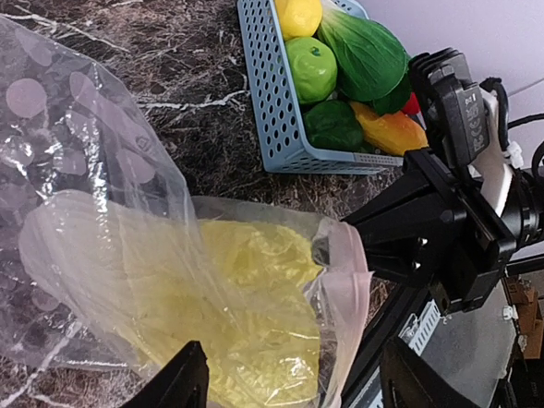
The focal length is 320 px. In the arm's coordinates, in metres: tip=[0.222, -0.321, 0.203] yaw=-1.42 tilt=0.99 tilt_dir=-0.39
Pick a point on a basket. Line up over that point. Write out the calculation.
Basket: at (286, 149)
Going straight down, the gripper lands at: (155, 321)
Error right in the picture ≈ 0.098 m
Error up in the picture ≈ 0.164 m
Picture right, in the arm's axes = (cos(yaw), sin(yaw)) = (cos(-1.42), sin(-1.42)) = (0.150, -0.989)
Picture up, in the arm's axes = (-sin(yaw), cos(yaw)) = (0.989, 0.150)
Move = error right * picture right + error up * picture up = 0.098 * (0.150, -0.989) + 0.164 * (0.989, 0.150) = (0.177, -0.072) m
Goal = tip + move = (0.222, -0.321) + (0.177, -0.072) = (0.399, -0.393) m
Distance to move = sqrt(0.177^2 + (-0.072)^2) = 0.191 m
Lined up before the move (within 0.02 m)? 0.191 >= 0.02, so no
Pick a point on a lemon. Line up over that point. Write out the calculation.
Lemon: at (298, 6)
Going straight down, the gripper lands at: (155, 321)
Error right in the picture ≈ 0.078 m
Error up in the picture ≈ 0.320 m
Picture right, in the arm's axes = (cos(yaw), sin(yaw)) = (cos(-1.42), sin(-1.42)) = (0.150, -0.989)
Picture up, in the arm's axes = (-sin(yaw), cos(yaw)) = (0.989, 0.150)
Move = error right * picture right + error up * picture up = 0.078 * (0.150, -0.989) + 0.320 * (0.989, 0.150) = (0.328, -0.029) m
Goal = tip + move = (0.222, -0.321) + (0.328, -0.029) = (0.550, -0.350) m
Distance to move = sqrt(0.328^2 + (-0.029)^2) = 0.329 m
Lined up before the move (within 0.02 m)? 0.329 >= 0.02, so no
